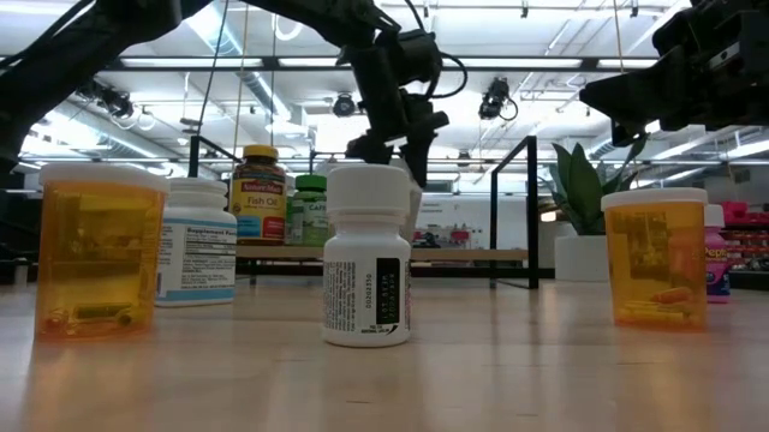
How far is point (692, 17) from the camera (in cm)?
36.6
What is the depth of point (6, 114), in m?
0.39
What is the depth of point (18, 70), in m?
0.40
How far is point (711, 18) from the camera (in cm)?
35.3
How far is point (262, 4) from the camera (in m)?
0.52
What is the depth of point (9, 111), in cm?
39.0
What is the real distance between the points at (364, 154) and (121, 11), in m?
0.35
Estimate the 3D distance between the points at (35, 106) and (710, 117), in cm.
67.3
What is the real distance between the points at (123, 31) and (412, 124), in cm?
34.9
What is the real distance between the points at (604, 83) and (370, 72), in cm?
29.8
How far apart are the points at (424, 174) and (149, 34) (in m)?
0.39
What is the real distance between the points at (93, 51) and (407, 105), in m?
0.38
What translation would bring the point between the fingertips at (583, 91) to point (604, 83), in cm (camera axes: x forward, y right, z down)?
-1.4, 1.3, -0.4
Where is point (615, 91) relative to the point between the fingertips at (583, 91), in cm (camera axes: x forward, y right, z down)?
-1.8, 2.2, 0.6
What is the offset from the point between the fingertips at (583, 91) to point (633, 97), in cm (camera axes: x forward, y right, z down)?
-2.3, 3.5, 1.3
